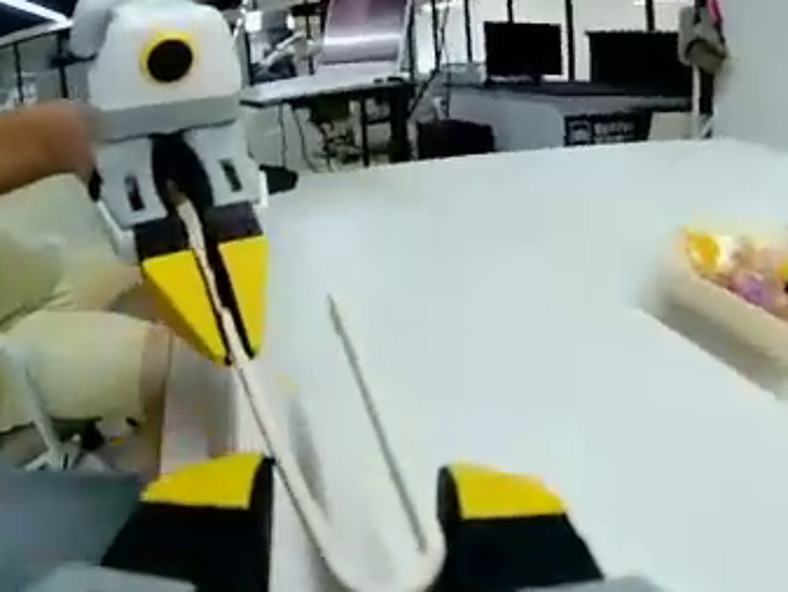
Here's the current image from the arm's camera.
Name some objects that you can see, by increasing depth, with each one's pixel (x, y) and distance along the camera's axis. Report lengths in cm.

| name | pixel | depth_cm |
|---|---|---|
| black computer monitor | [513, 50] | 269.0 |
| black computer monitor | [627, 59] | 298.2 |

